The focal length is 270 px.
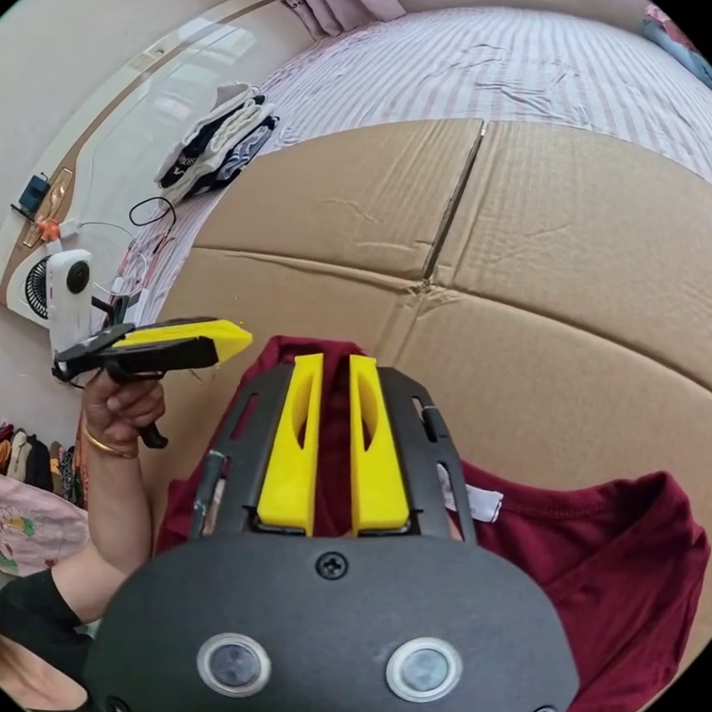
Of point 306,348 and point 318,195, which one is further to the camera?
point 318,195

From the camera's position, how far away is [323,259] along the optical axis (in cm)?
38.8

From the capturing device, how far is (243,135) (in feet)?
2.333

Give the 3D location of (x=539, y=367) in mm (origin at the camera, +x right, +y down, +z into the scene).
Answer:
(174, 10, 221)

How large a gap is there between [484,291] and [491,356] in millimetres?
72

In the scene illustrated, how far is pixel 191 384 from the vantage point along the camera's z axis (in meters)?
0.457

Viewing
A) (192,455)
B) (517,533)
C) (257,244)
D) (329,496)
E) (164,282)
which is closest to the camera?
(517,533)

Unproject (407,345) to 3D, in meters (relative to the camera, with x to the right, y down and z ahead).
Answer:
(0.056, -0.011, 0.288)

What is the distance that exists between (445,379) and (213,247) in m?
0.638

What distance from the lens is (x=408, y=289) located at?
30.8cm

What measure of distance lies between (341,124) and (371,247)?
0.540m

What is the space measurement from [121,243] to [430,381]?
158.8cm

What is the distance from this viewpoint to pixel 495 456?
215 millimetres

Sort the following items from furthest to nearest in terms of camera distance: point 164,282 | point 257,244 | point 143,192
point 143,192 > point 164,282 > point 257,244

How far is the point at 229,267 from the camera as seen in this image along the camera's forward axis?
0.515 m

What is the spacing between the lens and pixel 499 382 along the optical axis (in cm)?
23.4

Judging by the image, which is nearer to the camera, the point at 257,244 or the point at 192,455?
the point at 192,455

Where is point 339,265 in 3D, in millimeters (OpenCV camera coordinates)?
(-21, -128, 368)

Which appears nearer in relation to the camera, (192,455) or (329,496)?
(329,496)

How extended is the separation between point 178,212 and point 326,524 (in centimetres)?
128.3

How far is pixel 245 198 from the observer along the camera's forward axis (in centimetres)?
60.5

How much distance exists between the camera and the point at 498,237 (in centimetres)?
27.3

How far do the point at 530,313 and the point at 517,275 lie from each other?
4.5 centimetres
